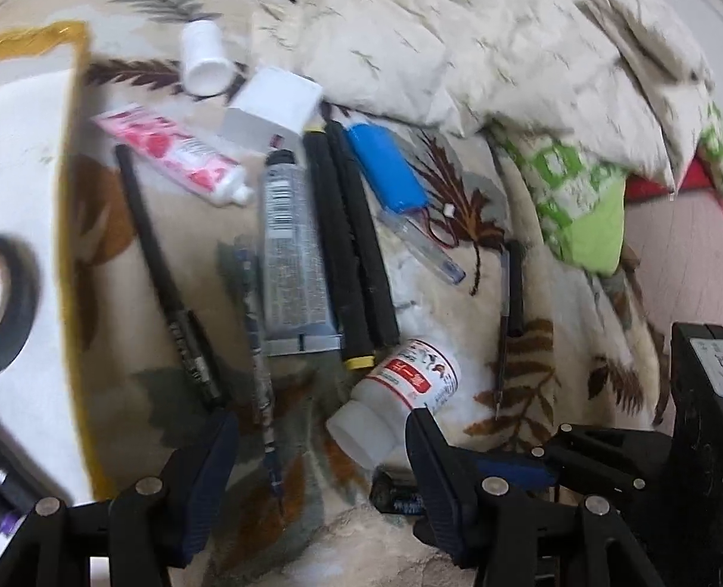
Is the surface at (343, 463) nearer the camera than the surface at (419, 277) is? Yes.
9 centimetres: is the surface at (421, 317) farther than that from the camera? Yes.
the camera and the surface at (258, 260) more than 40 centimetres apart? No.
